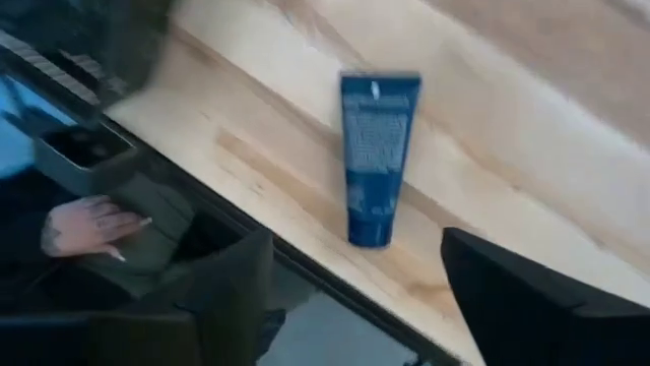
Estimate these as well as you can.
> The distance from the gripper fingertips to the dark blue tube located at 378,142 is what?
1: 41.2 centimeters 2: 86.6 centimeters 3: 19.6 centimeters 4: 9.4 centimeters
4
